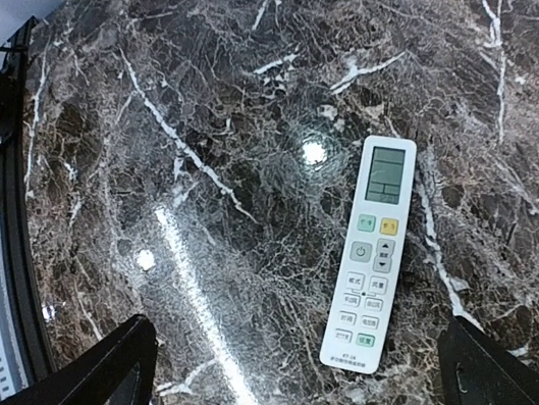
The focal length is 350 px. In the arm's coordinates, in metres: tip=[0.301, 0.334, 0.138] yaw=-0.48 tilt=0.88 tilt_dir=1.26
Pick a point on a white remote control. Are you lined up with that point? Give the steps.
White remote control: pixel (365, 289)
Going straight down, the gripper lands at: (337, 323)
Error right in the image: about 0.017 m
Error up in the image: about 0.020 m
Image right, in the arm's axes = (cos(yaw), sin(yaw)) = (cos(-0.48), sin(-0.48)) = (0.887, -0.462)
Image up, in the arm's axes = (-sin(yaw), cos(yaw)) = (0.462, 0.887)
Move = error right * image right + error up * image up = 0.017 * (0.887, -0.462) + 0.020 * (0.462, 0.887) = (0.024, 0.010) m
New position = tip + move = (0.301, 0.334) + (0.024, 0.010) = (0.325, 0.344) m
Length of the move = sqrt(0.024^2 + 0.010^2) = 0.026 m
Lined up (within 0.02 m)? 0.026 >= 0.02, so no
